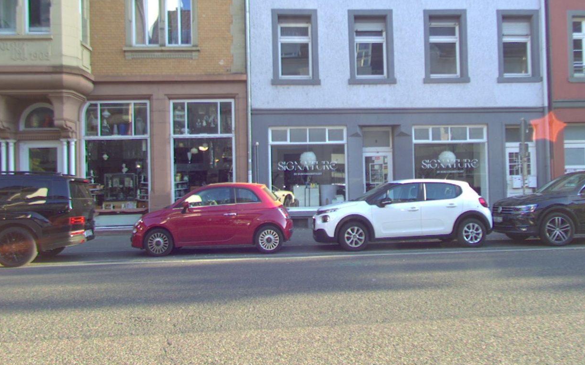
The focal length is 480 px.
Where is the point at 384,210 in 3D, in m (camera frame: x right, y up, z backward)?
(1.93, -0.57, -9.95)

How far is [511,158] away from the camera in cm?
1479

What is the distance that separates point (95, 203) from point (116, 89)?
3.38m

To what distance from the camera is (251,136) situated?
1408 cm

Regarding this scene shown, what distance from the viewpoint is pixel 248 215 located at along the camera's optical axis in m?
9.98

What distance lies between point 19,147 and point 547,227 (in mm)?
13782

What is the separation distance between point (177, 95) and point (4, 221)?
20.9 feet

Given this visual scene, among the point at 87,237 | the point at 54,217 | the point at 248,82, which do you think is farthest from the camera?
the point at 248,82

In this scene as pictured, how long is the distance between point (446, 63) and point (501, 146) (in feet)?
12.0

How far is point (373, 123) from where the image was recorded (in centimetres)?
1427

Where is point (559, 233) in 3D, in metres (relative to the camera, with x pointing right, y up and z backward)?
(5.61, -1.04, -9.90)

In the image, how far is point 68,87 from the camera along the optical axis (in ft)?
41.9

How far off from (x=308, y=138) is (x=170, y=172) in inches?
166

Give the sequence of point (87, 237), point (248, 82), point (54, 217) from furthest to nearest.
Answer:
1. point (248, 82)
2. point (87, 237)
3. point (54, 217)

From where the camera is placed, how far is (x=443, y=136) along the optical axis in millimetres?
14480

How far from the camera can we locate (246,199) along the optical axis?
32.9 ft

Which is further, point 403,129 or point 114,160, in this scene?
point 114,160

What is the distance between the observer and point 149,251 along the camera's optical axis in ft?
32.3

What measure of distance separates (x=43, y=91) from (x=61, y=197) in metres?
4.93

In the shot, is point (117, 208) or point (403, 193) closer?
point (403, 193)

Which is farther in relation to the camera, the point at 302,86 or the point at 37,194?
the point at 302,86

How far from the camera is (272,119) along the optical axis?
46.4 ft

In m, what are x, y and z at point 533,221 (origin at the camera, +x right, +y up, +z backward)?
(5.07, -0.80, -9.93)
